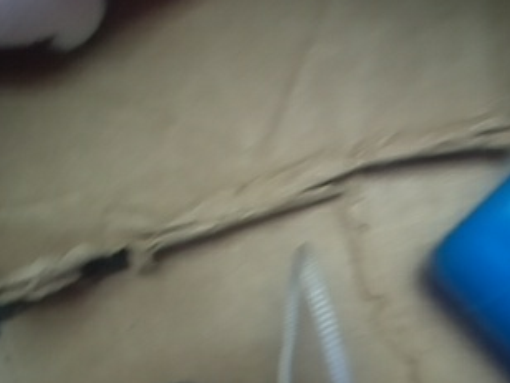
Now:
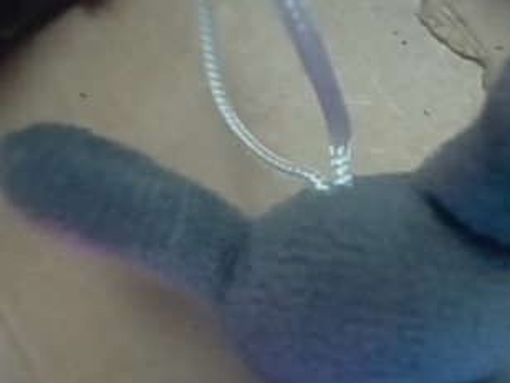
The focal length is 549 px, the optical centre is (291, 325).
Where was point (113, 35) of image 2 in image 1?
[158, 292]
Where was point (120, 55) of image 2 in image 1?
[161, 307]
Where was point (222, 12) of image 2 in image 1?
[236, 291]
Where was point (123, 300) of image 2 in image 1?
out of view
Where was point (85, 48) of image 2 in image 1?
[137, 297]
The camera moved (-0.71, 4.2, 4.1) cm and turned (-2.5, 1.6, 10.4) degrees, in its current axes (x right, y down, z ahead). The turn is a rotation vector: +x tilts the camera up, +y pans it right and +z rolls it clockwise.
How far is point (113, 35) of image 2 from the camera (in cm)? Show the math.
In image 1: (158, 292)
Lens distortion: too large to triangulate
Depth: about 9.1 cm
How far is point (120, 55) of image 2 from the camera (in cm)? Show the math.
In image 1: (161, 307)
Lens distortion: too large to triangulate
Depth: about 9.1 cm
